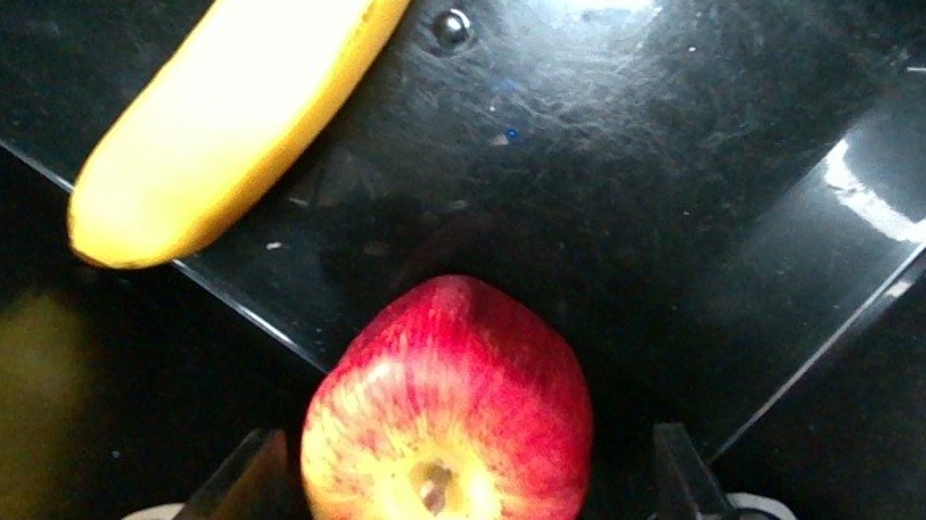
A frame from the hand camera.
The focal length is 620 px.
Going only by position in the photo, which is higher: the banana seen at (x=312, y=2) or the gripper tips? the banana seen at (x=312, y=2)
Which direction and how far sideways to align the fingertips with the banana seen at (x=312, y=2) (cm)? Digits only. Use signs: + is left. 3
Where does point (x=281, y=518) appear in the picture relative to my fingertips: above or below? below
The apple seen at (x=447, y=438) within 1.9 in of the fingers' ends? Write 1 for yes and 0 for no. 1
